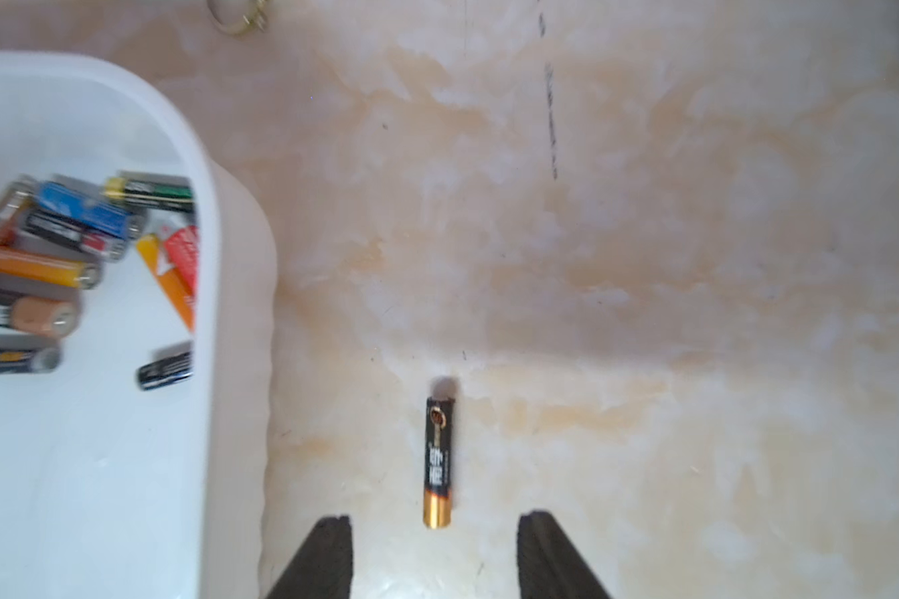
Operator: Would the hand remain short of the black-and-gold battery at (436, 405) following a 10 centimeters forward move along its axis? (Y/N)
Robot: N
